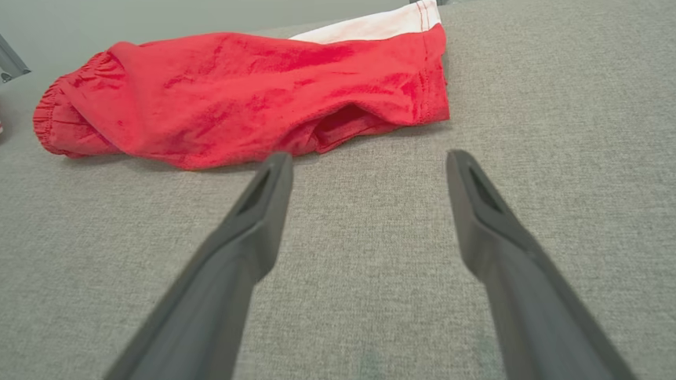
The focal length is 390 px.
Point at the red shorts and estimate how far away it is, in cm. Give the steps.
Position in the image: (246, 95)
Edge pixels: (34, 125), (442, 66)
Span in pixels = sqrt((442 - 34)^2 + (125 - 66)^2) = 412 px
Physical span ≈ 30.5 cm
Distance from the camera = focal length * physical span / span in pixels = 390 * 30.5 / 412 = 28.9 cm
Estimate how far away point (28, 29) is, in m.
0.875
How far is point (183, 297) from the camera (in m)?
0.064
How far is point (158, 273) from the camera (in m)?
0.211
